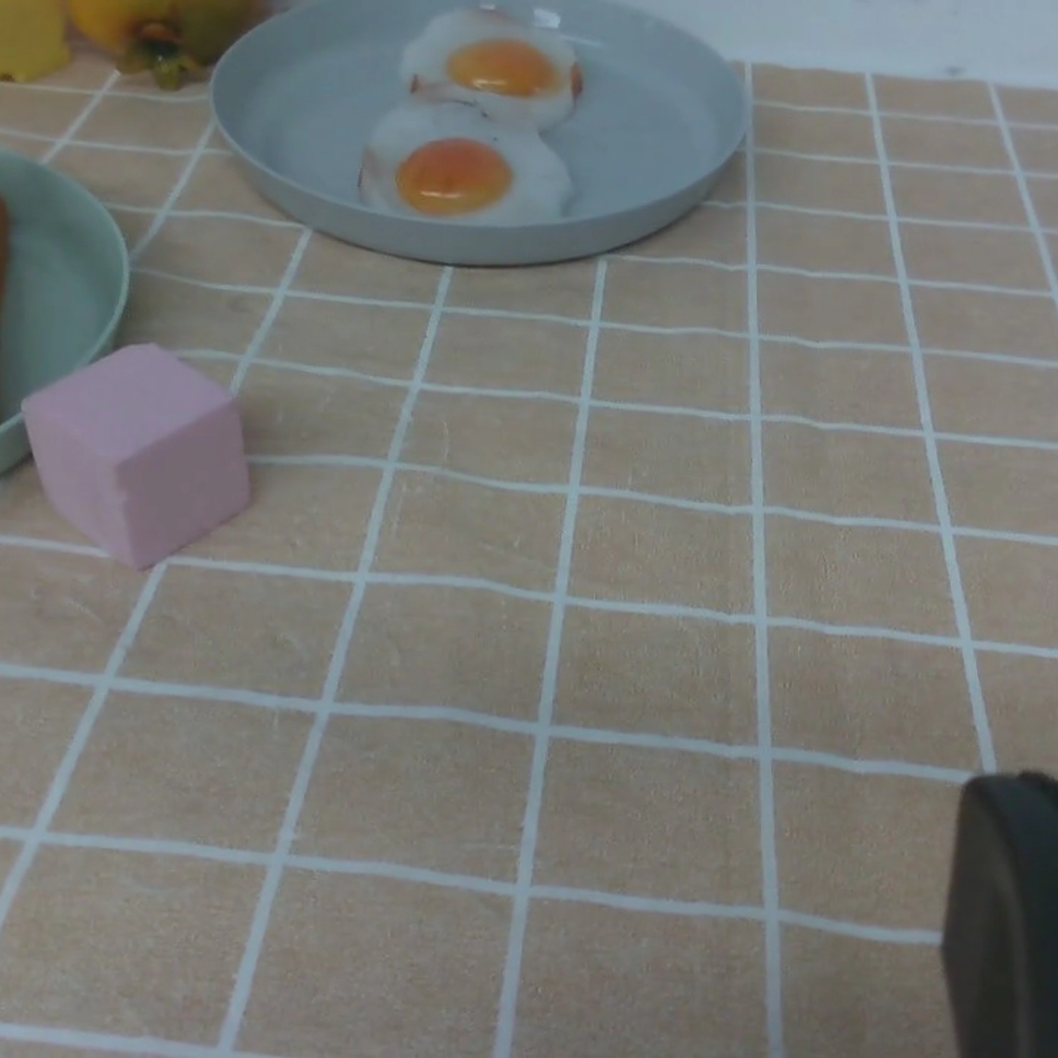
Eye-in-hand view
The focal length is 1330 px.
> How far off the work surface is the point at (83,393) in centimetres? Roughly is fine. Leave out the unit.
3
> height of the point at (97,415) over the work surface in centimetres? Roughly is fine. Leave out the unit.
3
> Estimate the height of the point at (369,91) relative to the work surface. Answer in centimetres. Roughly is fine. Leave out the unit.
0
